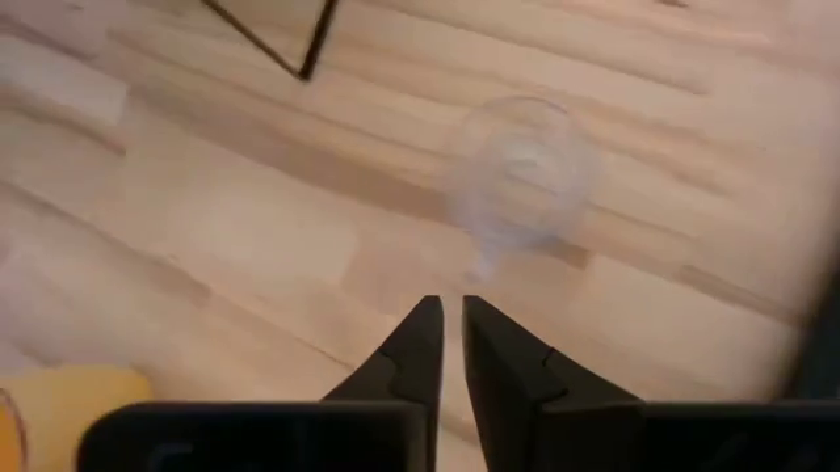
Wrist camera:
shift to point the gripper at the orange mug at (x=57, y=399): left: 25 centimeters, down: 14 centimeters
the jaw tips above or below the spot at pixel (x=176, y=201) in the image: below
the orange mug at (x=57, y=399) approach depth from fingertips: 13 centimeters
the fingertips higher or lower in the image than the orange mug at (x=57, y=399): higher
